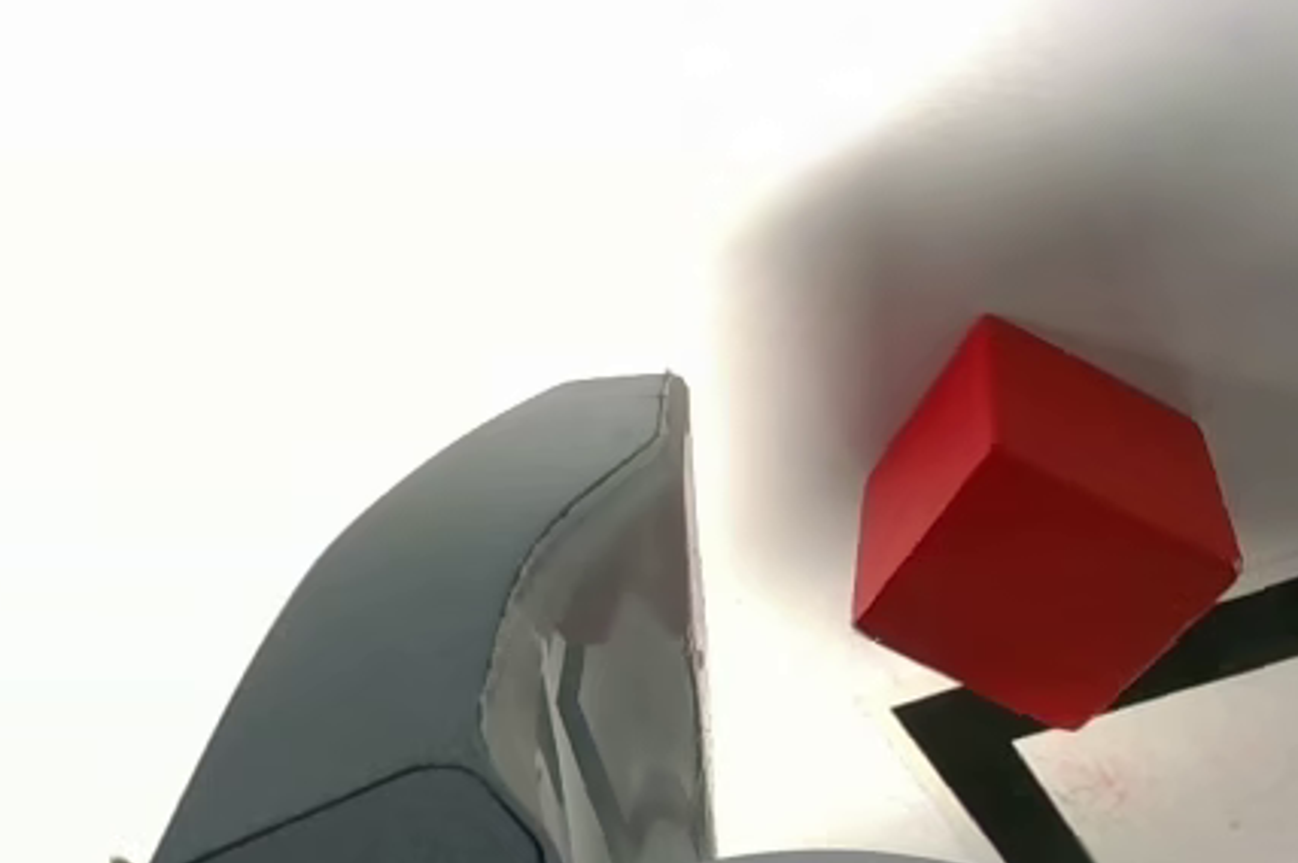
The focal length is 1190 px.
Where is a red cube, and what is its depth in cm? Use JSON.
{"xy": [1050, 539], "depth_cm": 16.4}
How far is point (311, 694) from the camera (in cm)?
8.2
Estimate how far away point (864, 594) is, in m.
0.181
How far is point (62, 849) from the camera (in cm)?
34.2
